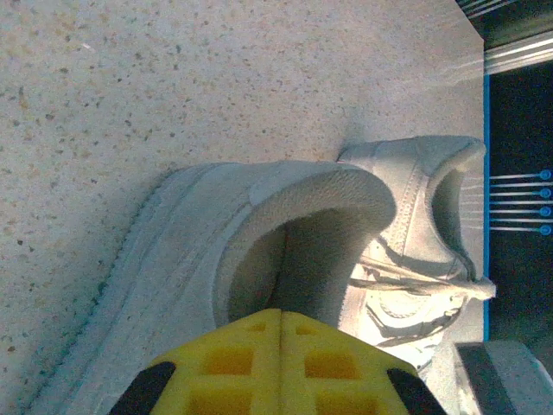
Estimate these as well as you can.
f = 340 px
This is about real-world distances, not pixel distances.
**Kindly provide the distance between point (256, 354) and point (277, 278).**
Roughly 8.6 centimeters

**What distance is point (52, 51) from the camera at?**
Roughly 15.4 centimeters

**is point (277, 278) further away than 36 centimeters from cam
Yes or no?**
No

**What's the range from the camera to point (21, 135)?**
Roughly 14.6 centimeters

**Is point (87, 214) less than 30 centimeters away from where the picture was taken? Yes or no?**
Yes

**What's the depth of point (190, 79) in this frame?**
Roughly 20.6 centimeters

